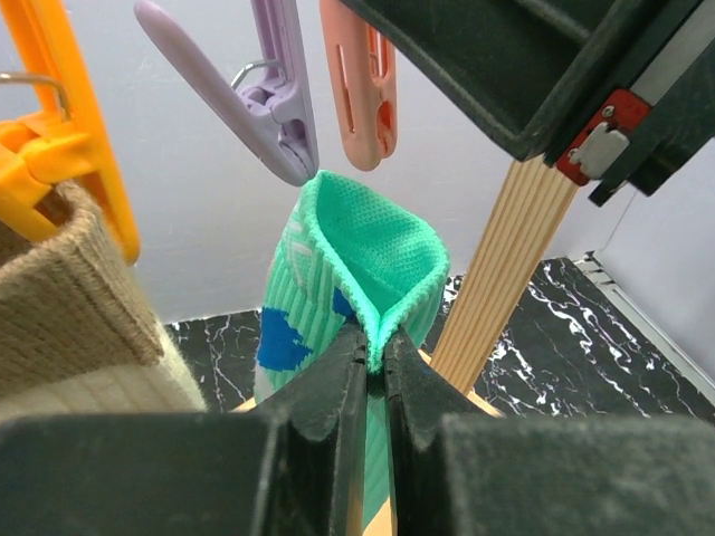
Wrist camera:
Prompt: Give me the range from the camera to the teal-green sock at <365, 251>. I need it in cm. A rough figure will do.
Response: 16 centimetres from the camera.

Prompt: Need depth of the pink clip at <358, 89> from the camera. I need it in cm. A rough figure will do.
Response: About 15 centimetres.

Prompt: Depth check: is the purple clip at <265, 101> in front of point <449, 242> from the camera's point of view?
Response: yes

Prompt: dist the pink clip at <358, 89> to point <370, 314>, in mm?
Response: They're about 68 millimetres apart.

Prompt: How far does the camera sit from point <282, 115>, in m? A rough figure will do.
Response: Around 0.12 metres.

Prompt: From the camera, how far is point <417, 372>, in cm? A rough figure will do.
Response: Approximately 10 centimetres.

